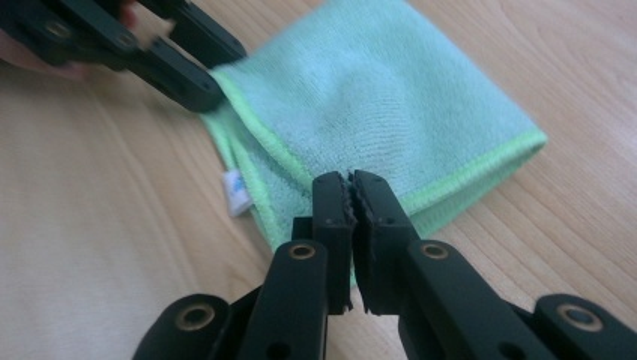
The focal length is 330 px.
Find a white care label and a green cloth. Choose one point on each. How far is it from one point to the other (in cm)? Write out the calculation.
White care label: pixel (239, 200), depth ≈ 14.2 cm
Green cloth: pixel (359, 93), depth ≈ 14.5 cm
Difference across the image ≈ 7.1 cm
Depth difference = 14.5 - 14.2 = 0.3 cm
Distance = sqrt(difference across the image^2 + depth difference^2) = sqrt(7.1^2 + 0.3^2) = 7.1 cm
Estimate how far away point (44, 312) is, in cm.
13.2
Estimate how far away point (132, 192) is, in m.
0.16
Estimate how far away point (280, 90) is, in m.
0.16
